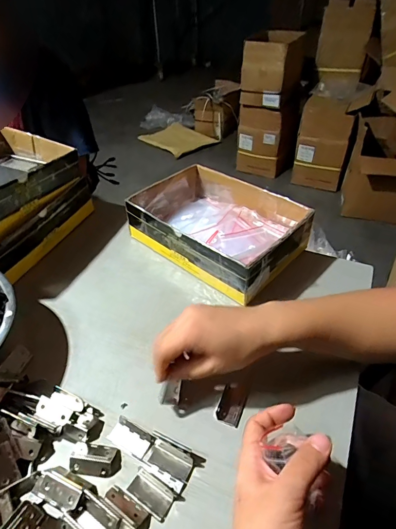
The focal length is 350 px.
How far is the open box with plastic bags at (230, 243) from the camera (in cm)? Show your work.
Opposite edges: (148, 186), (284, 268)
Actual size ≈ 26.0 cm
Size in pixels = √((284 − 148)² + (268 − 186)²) = 159 px
Depth = focal length × actual size ÷ size in pixels = 350 × 26.0 ÷ 159 = 57.2 cm
